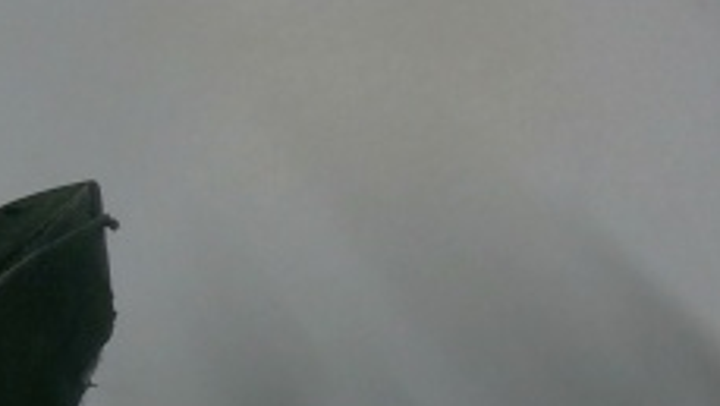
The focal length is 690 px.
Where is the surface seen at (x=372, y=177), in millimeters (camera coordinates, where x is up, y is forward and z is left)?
(7, 196, -4)

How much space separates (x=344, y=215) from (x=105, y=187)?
0.226ft

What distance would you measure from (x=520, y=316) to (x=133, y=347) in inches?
3.76

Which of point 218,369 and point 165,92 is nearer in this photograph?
point 218,369

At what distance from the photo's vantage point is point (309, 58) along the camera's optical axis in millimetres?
222

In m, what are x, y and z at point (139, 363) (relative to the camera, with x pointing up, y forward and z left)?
(-0.038, 0.167, 0.053)

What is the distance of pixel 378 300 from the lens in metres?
0.175

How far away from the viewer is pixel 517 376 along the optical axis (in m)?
0.164

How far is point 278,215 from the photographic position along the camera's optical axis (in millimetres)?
189

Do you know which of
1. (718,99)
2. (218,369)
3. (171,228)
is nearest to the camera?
(218,369)

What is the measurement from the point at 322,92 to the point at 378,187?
0.040 m

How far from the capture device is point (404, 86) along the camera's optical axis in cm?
21.5

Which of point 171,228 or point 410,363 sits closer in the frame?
point 410,363

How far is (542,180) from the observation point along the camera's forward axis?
195mm

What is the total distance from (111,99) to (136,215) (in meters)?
0.046

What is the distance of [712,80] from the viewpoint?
0.216m

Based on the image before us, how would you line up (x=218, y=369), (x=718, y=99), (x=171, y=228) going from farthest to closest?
1. (x=718, y=99)
2. (x=171, y=228)
3. (x=218, y=369)

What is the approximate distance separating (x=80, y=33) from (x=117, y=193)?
71 mm

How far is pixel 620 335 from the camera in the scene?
0.169 meters

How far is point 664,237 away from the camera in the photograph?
0.184m

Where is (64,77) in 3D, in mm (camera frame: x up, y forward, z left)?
(41, 218, 95)

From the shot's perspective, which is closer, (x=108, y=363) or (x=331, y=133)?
(x=108, y=363)

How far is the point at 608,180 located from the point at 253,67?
115 millimetres
